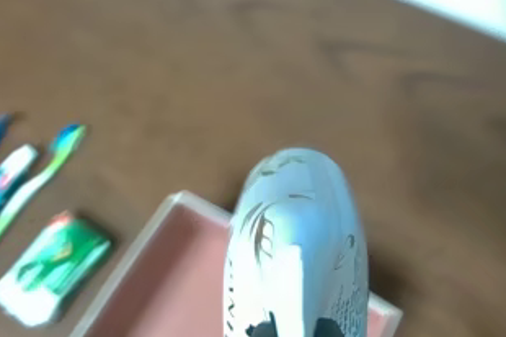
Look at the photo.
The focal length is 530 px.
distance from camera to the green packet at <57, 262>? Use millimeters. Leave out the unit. 460
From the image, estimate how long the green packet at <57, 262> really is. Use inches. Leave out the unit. 3.8
